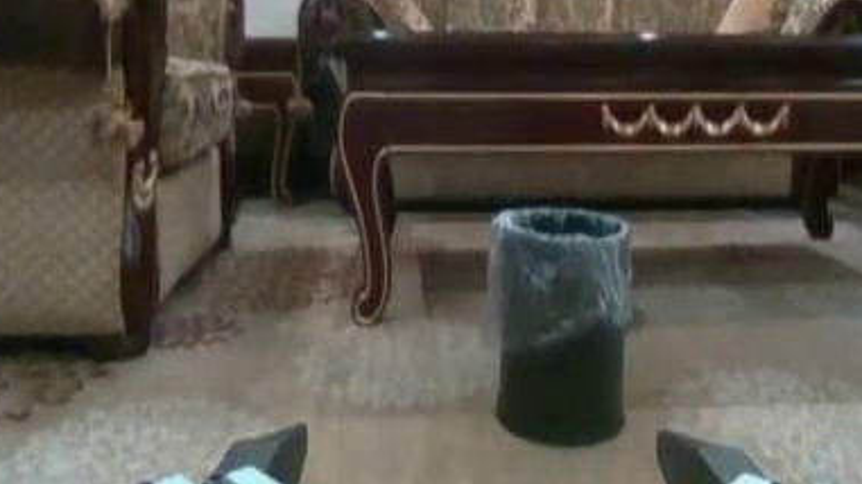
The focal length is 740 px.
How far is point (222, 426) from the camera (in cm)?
123.3
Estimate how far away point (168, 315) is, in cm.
172.8
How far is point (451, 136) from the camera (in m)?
1.631
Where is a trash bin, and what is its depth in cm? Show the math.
Position in the image: (559, 265)
Endpoints: (498, 326), (625, 326)
Size in pixels = 625 - 498 = 127 px
Physical size ≈ 20.5 cm
Depth = focal length · physical size / size in pixels = 740 · 20.5 / 127 = 119.4 cm
